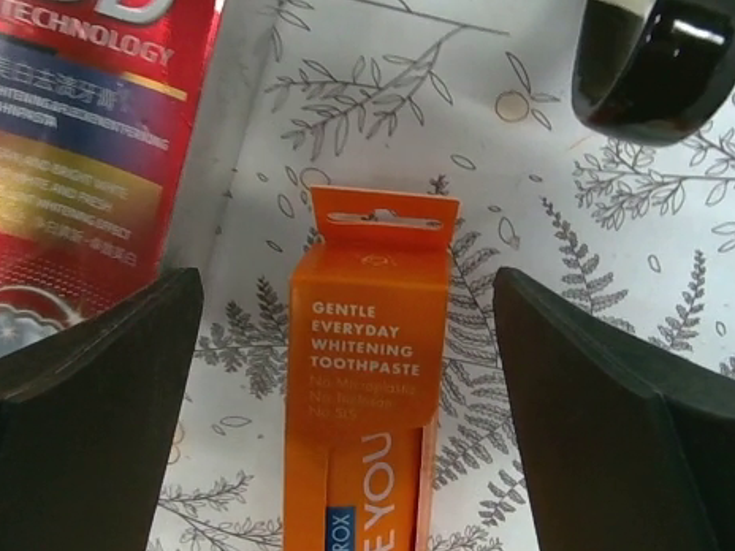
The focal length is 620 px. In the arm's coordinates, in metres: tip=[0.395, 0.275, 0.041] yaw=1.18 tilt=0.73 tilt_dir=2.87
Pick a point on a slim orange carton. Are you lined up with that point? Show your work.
Slim orange carton: at (366, 355)
Spot straight below the gripper: (344, 283)
Offset right in the picture ≈ 0.006 m
Offset up in the picture ≈ -0.015 m
Picture right, in the arm's axes = (cos(yaw), sin(yaw)) = (cos(1.18), sin(1.18)) = (0.381, 0.925)
Picture up, in the arm's axes = (-sin(yaw), cos(yaw)) = (-0.925, 0.381)
Move = offset right * picture right + offset up * picture up = 0.006 * (0.381, 0.925) + (-0.015) * (-0.925, 0.381) = (0.016, 0.000) m
Target = tip + move = (0.395, 0.275) + (0.016, 0.000) = (0.411, 0.275) m
Distance to move = sqrt(0.016^2 + 0.000^2) = 0.016 m
Lined up (within 0.02 m)? 0.016 < 0.02, so yes
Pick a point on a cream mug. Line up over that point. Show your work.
Cream mug: at (667, 22)
Spot straight below the gripper: (344, 283)
Offset right in the picture ≈ 0.051 m
Offset up in the picture ≈ 0.053 m
Picture right, in the arm's axes = (cos(yaw), sin(yaw)) = (cos(1.18), sin(1.18)) = (0.381, 0.925)
Picture up, in the arm's axes = (-sin(yaw), cos(yaw)) = (-0.925, 0.381)
Move = offset right * picture right + offset up * picture up = 0.051 * (0.381, 0.925) + 0.053 * (-0.925, 0.381) = (-0.030, 0.067) m
Target = tip + move = (0.395, 0.275) + (-0.030, 0.067) = (0.365, 0.342) m
Distance to move = sqrt((-0.030)^2 + 0.067^2) = 0.073 m
Already lined up (within 0.02 m)? 0.073 >= 0.02, so no
